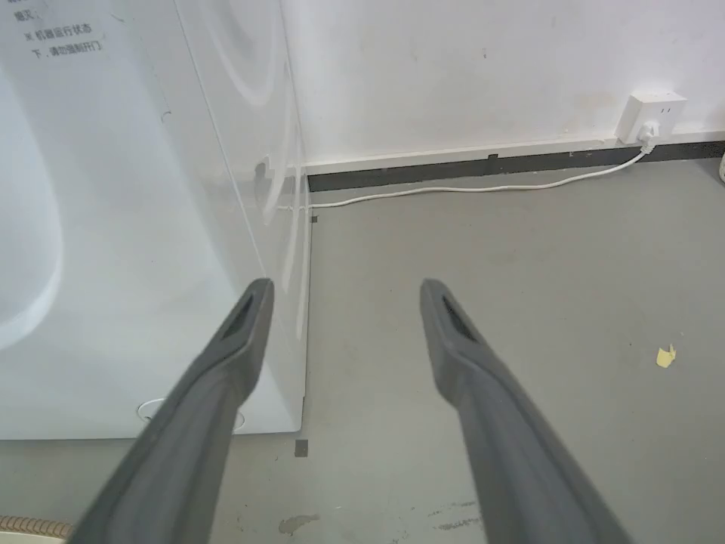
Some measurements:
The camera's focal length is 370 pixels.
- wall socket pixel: <652, 113>
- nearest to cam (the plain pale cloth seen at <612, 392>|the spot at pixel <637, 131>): Not in frame.
